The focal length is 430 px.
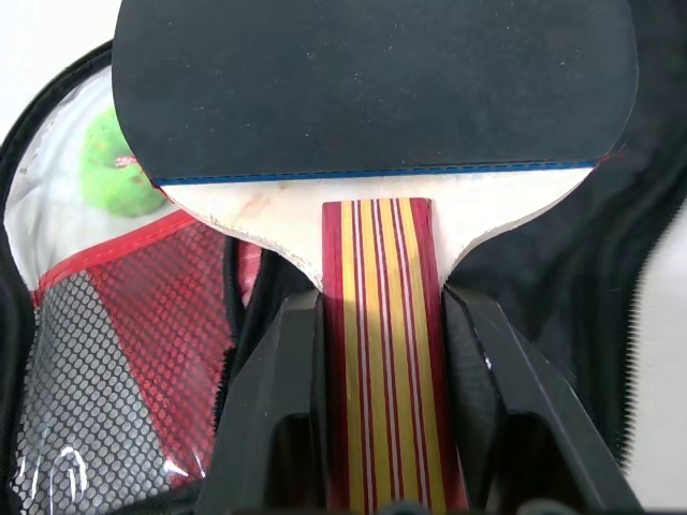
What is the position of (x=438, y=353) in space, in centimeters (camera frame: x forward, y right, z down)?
(8.1, 1.9, 1.8)

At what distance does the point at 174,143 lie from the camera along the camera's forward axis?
0.11 meters

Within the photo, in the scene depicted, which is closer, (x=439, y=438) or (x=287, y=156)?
(x=439, y=438)

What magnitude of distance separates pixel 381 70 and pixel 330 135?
2.2 centimetres

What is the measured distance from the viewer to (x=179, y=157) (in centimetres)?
10.7

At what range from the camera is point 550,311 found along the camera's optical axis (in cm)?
16.8

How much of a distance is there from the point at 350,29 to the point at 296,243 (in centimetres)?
6.1

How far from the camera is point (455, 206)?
100 mm

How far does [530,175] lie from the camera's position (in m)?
0.10

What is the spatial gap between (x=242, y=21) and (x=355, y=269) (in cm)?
7.8

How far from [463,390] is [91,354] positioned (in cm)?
14.3

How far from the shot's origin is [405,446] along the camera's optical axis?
0.241 ft

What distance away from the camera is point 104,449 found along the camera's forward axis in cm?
14.0

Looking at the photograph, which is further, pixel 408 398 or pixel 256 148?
pixel 256 148

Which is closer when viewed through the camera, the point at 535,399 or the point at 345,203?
the point at 535,399

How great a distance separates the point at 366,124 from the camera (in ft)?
0.35

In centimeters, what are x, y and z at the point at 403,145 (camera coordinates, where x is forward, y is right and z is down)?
(10.6, 1.6, -2.8)

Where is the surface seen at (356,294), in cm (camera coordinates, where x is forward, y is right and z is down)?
(8.3, 0.4, 0.7)

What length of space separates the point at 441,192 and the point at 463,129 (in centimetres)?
1.8

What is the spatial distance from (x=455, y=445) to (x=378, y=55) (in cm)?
9.4

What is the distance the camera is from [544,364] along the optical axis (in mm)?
66
